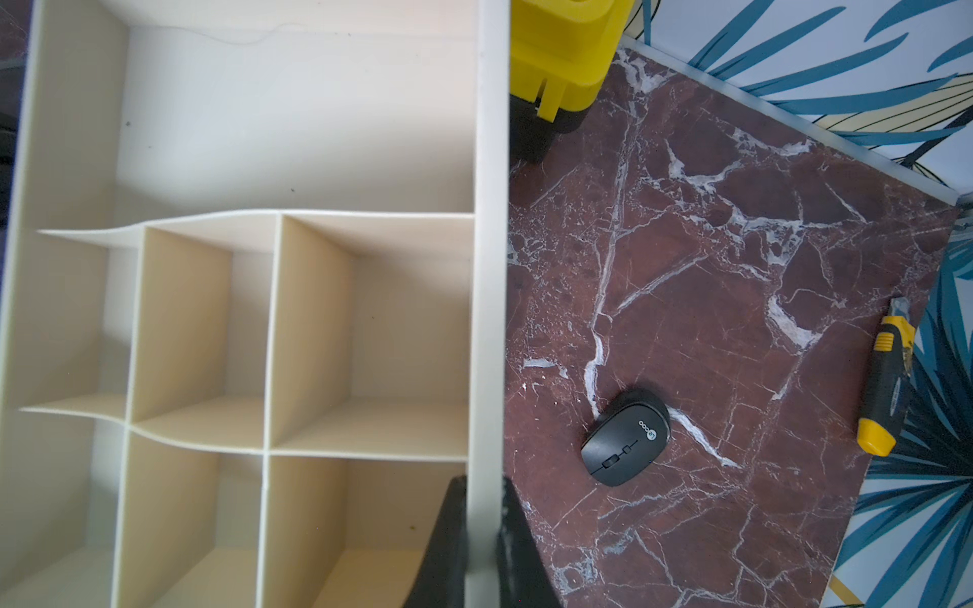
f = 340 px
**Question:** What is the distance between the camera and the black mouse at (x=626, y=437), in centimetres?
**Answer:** 34 cm.

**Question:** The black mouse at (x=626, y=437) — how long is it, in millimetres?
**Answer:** 99 mm.

